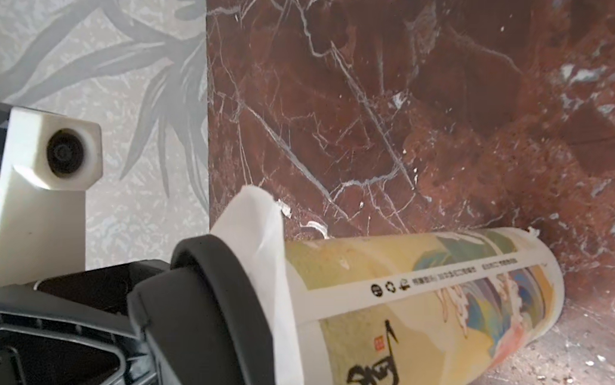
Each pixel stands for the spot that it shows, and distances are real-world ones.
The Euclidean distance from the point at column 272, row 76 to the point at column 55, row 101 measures 31.8 cm.
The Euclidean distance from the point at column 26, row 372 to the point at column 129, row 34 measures 52.5 cm.
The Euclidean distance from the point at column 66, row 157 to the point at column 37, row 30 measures 43.6 cm.
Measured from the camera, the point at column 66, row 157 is 19.6 cm away.
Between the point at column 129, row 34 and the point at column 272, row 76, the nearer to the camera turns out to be the point at column 272, row 76.
